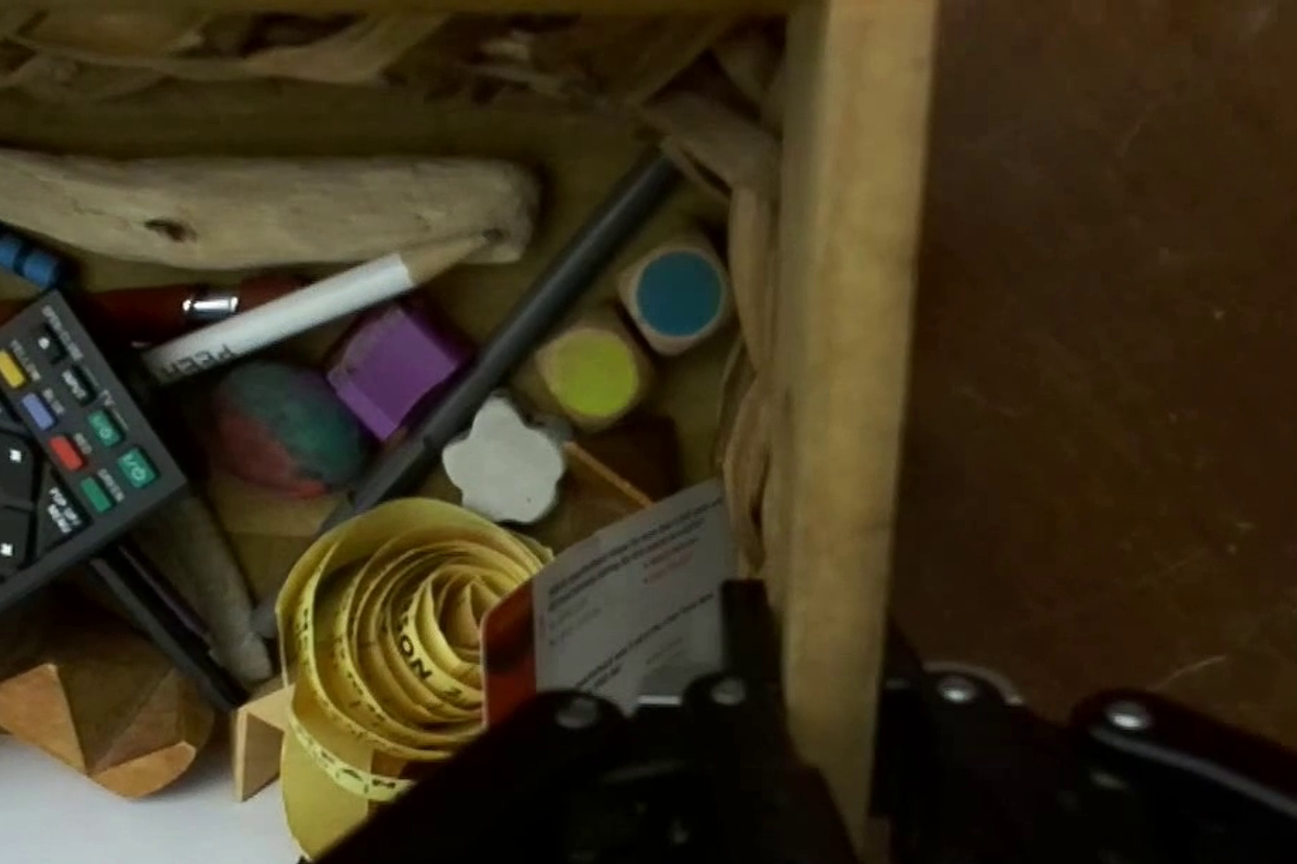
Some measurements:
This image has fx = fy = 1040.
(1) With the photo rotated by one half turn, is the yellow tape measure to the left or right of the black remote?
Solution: Left.
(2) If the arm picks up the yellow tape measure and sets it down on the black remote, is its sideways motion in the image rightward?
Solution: No.
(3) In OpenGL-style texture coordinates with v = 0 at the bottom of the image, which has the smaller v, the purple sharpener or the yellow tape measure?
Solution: The yellow tape measure.
